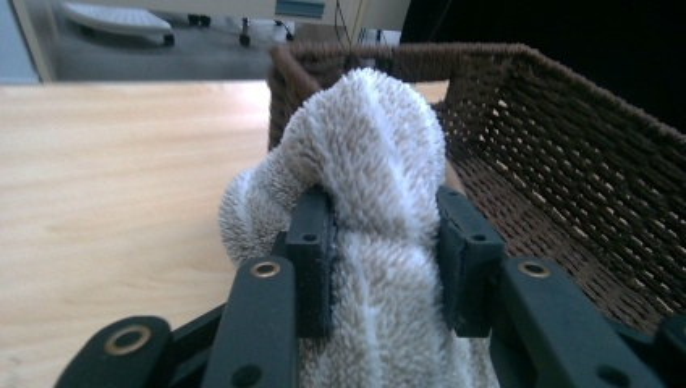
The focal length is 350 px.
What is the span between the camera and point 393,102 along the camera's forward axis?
0.307 ft

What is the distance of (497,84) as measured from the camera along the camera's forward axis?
33.7 centimetres

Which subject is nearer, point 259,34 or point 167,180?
point 167,180

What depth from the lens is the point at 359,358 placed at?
0.079 meters

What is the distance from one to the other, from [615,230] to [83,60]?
5.763ft

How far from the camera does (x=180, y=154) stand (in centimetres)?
29.0

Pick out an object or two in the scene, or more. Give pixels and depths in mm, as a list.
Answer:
- basket (567, 162): 313 mm
- towel (372, 162): 89 mm

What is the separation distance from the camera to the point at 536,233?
0.307 meters

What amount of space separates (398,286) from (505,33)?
4.574ft

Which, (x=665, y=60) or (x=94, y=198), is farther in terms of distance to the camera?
(x=665, y=60)

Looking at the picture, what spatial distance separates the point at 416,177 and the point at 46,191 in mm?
258

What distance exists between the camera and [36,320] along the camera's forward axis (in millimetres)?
174

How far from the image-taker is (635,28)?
35.10 inches

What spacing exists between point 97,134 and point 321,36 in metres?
1.664

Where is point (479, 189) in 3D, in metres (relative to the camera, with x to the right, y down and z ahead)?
(0.132, -0.003, 0.335)

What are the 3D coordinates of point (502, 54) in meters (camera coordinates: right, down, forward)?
(0.143, -0.124, 0.310)

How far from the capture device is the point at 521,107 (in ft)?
1.106

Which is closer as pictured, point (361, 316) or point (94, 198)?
point (361, 316)
